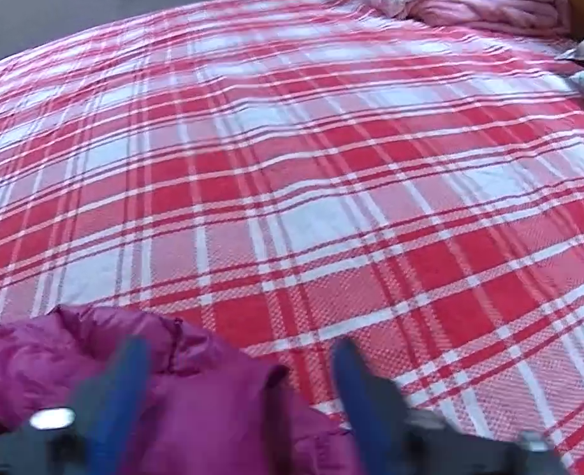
Is the camera closer to the spot at pixel (x=101, y=236) than to the spot at pixel (x=521, y=298)? Reply YES or NO.
Answer: NO
Could you check if the spot at pixel (x=408, y=359) is closer to the camera than 10 inches? Reply YES or NO.
Answer: YES
In terms of depth, which comes first from the camera: the spot at pixel (x=33, y=186) or the spot at pixel (x=192, y=232)?
Answer: The spot at pixel (x=192, y=232) is nearer the lens.
